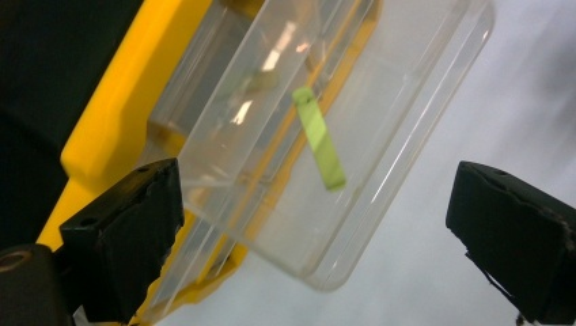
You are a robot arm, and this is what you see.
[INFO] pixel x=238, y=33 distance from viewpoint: 21.5 centimetres
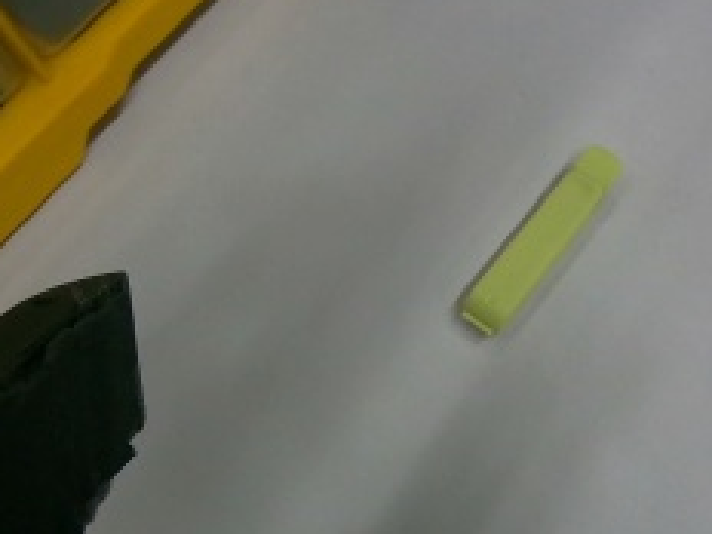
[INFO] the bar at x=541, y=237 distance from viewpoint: 19.3 centimetres
